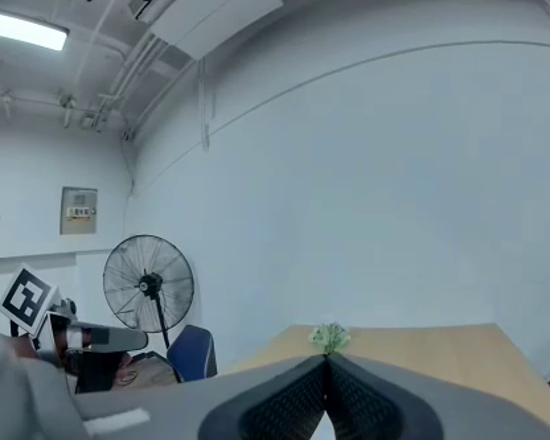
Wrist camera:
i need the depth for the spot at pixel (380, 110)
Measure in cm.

roughly 88.5 centimetres

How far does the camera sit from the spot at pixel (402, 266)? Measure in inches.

roughly 29.1 inches

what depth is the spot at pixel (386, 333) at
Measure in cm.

roughly 68.1 centimetres

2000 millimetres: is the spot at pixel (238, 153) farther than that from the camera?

no

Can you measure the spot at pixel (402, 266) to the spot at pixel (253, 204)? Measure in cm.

roughly 95.7 centimetres

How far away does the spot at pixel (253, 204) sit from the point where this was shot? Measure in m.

roughly 1.329 metres

